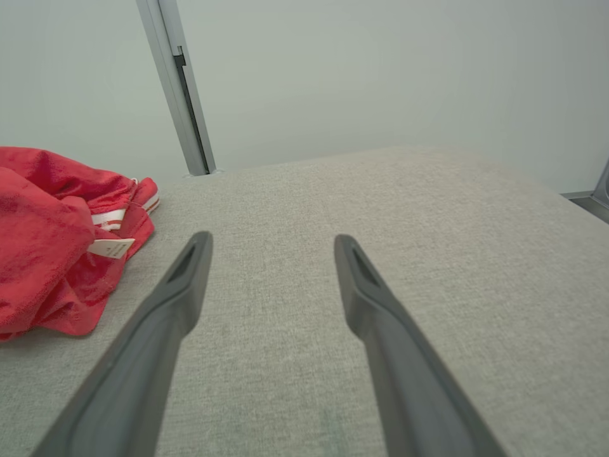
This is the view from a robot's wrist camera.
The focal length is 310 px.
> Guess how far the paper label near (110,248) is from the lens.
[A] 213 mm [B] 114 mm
[A]
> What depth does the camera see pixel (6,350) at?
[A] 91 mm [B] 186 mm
[B]
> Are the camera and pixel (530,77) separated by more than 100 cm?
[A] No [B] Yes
[A]
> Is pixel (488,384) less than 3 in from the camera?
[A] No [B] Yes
[A]
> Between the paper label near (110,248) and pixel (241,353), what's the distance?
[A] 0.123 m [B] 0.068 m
[A]
